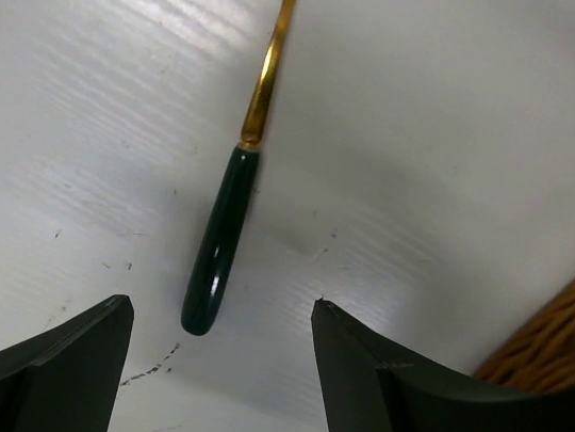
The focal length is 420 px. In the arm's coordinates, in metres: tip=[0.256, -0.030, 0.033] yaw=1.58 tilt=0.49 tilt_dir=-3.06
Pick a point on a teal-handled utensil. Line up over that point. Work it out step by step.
Teal-handled utensil: at (226, 228)
Spot straight below the gripper: (221, 285)
Gap right in the picture ~ 0.001 m
Gap up in the picture ~ 0.023 m
Picture right, in the arm's axes = (cos(yaw), sin(yaw)) = (cos(1.58), sin(1.58)) = (-0.009, 1.000)
Picture up, in the arm's axes = (-sin(yaw), cos(yaw)) = (-1.000, -0.009)
Move = gap right * picture right + gap up * picture up = 0.001 * (-0.009, 1.000) + 0.023 * (-1.000, -0.009) = (-0.023, 0.001) m
New position = tip + move = (0.256, -0.030) + (-0.023, 0.001) = (0.233, -0.029) m
Distance to move = sqrt((-0.023)**2 + 0.001**2) = 0.023 m
Lined up to begin with (within 0.02 m)? 0.023 >= 0.02, so no
